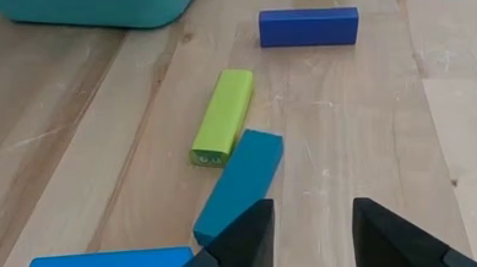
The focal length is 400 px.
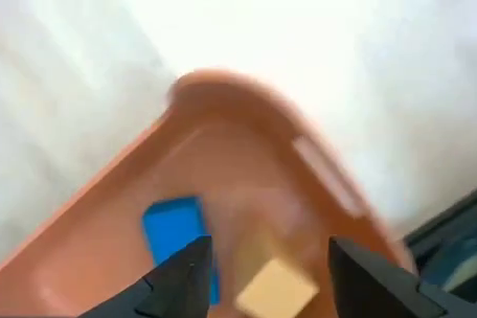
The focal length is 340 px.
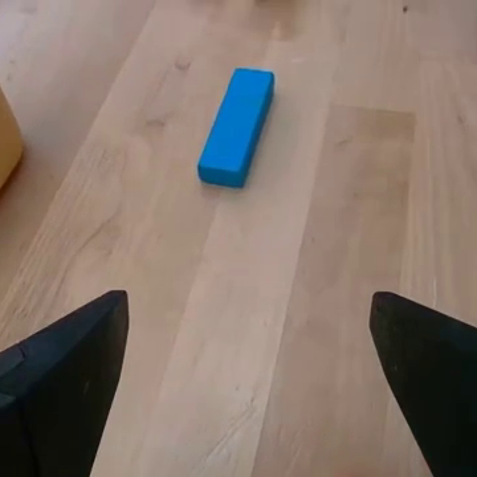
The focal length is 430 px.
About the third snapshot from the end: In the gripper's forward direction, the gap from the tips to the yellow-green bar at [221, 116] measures 14.3 cm.
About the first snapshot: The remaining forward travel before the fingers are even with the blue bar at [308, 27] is 22.2 cm.
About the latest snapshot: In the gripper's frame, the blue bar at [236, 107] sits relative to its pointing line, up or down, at 4.4 cm up.
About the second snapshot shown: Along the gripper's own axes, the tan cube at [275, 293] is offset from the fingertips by 0.8 cm right, 5.1 cm down and 4.4 cm forward.
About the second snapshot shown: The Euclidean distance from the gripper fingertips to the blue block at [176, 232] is 9.3 cm.
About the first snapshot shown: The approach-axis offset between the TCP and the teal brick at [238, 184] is 9.6 cm.
